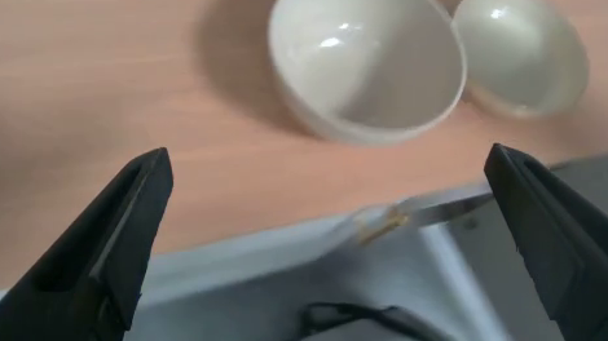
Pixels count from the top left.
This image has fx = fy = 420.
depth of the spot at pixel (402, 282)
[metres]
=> 1.121
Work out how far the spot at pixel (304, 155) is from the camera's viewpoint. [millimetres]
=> 334
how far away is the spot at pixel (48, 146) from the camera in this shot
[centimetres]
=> 29.1
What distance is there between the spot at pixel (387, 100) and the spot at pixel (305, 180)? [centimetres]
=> 9.9
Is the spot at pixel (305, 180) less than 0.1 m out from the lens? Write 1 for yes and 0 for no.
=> 0
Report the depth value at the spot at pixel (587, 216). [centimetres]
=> 9.3
